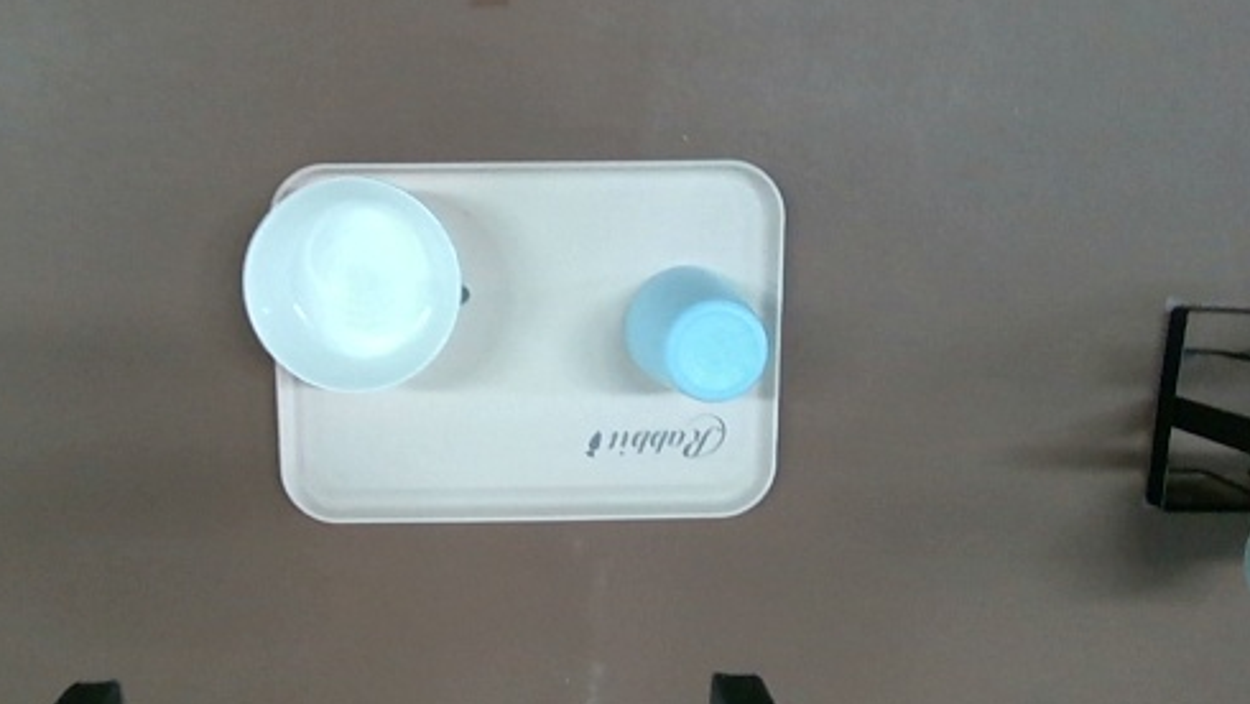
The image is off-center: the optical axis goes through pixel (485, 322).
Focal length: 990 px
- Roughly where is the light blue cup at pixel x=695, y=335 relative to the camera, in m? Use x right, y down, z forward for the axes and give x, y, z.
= (0.110, 0.007, 0.520)
